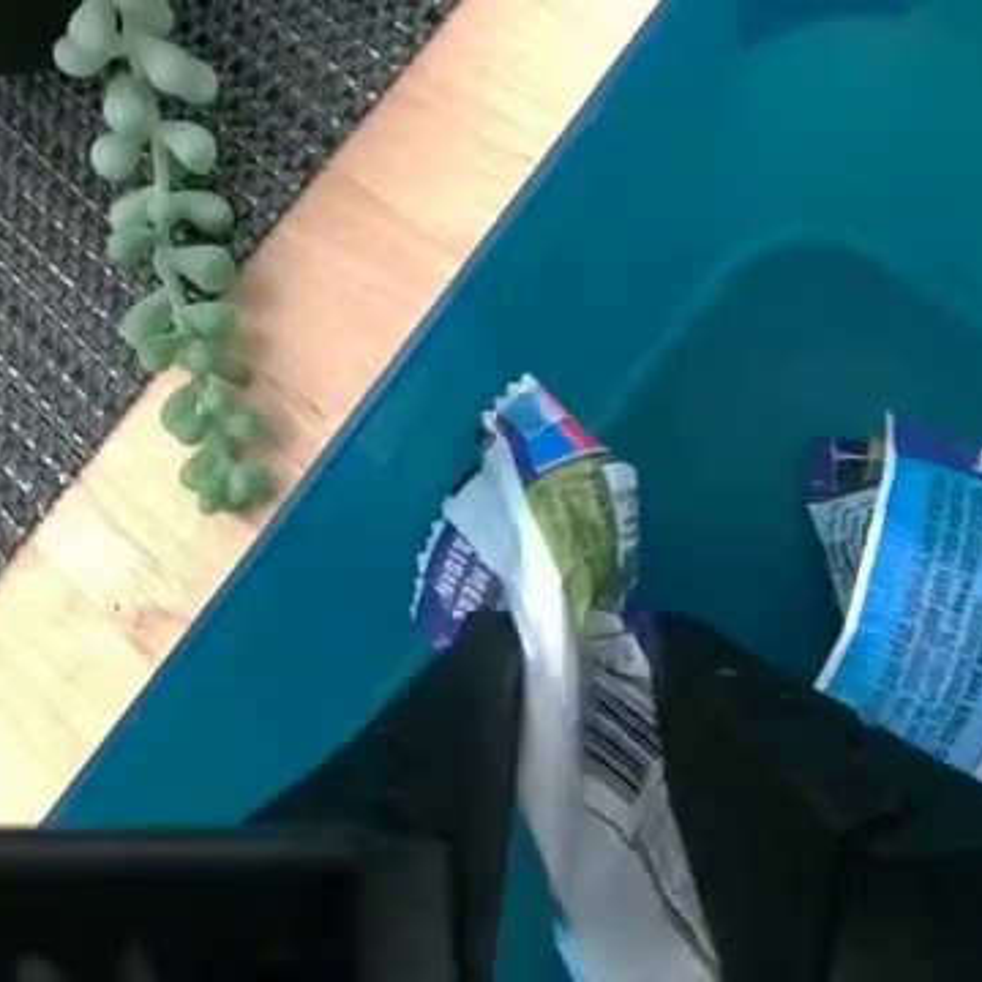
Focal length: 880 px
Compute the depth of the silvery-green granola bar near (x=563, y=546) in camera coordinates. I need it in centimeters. approximately 10.2 centimetres
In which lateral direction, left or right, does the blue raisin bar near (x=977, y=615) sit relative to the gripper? right
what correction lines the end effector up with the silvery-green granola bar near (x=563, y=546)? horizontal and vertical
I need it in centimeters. left 0.4 centimetres, then up 1.4 centimetres
